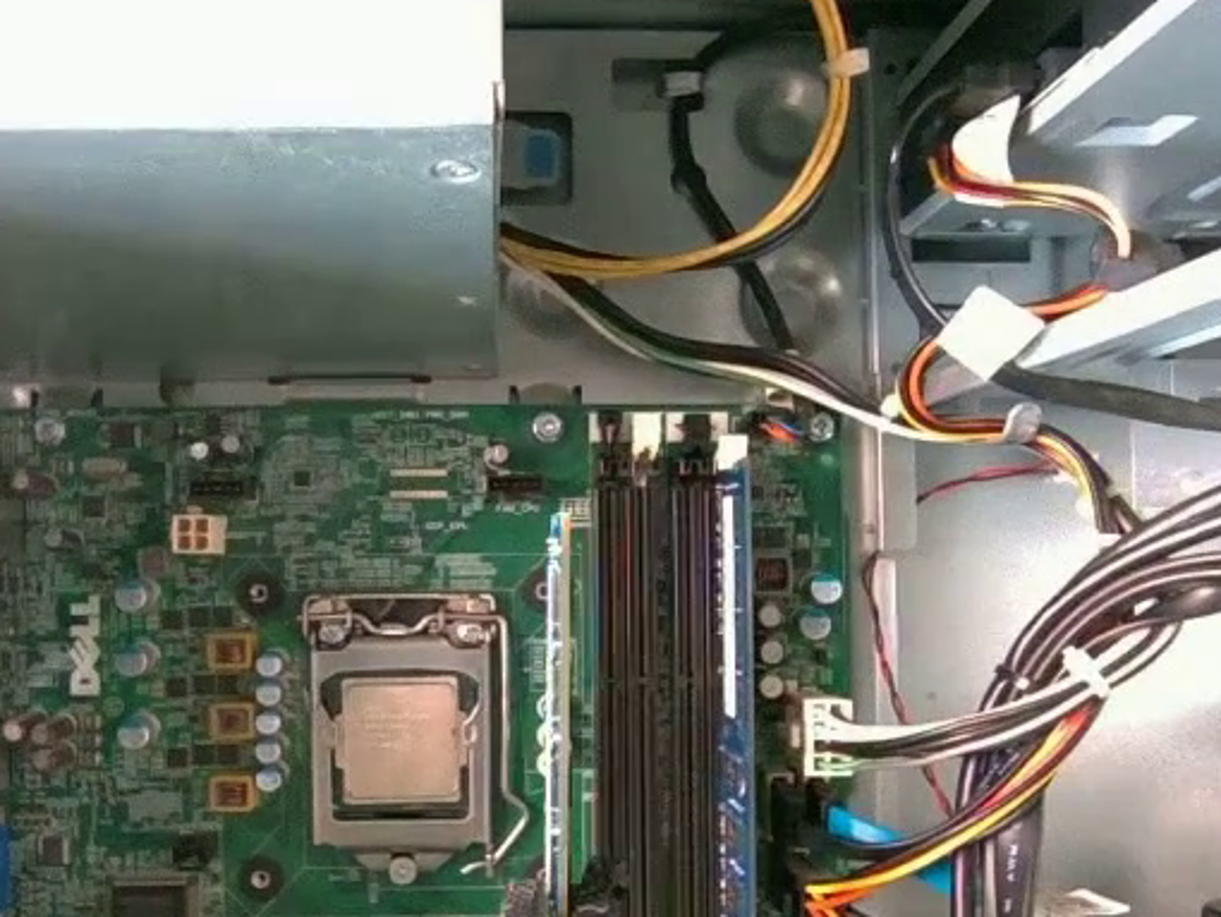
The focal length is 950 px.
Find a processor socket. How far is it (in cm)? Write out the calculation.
Pixel: (405, 669)
Edges: (404, 597), (409, 856)
Span in the image = √((409 − 404)² + (856 − 597)²) = 259 px
True span ≈ 6.7 cm
Depth = focal length × true span ÷ span in the image = 950 × 6.7 ÷ 259 = 24.6 cm
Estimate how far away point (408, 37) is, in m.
0.111
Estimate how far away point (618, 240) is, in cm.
26.5
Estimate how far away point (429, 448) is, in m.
0.253
